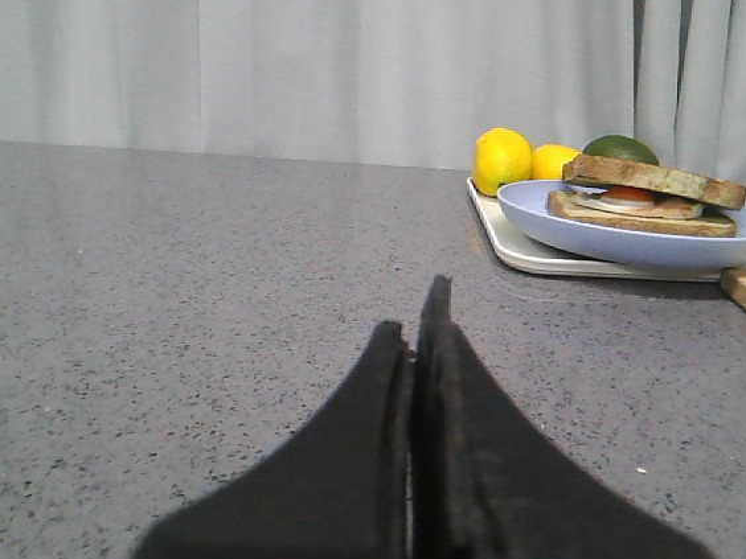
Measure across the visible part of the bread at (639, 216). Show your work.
Actual size ≈ 14.9 cm
Endpoints: (548, 204), (735, 229)
Apparent size = √((735 − 548)² + (229 − 204)²) = 189 px
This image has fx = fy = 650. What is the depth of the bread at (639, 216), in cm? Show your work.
Distance = focal length × actual size / apparent size = 650 × 14.9 / 189 = 51.2 cm
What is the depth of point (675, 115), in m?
0.796
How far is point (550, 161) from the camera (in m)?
0.651
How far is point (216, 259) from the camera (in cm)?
45.7
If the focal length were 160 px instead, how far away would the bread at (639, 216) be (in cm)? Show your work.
Distance = focal length × actual size / apparent size = 160 × 14.9 / 189 = 12.6 cm
